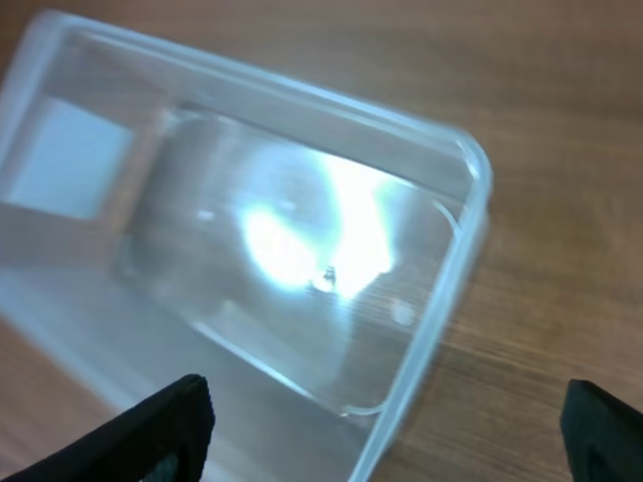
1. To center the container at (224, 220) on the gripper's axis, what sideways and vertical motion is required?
12cm to the left, then 5cm down
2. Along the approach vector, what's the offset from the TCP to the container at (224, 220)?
23cm
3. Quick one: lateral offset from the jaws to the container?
12cm to the left
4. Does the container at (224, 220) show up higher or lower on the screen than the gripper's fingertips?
higher
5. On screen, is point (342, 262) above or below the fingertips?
above
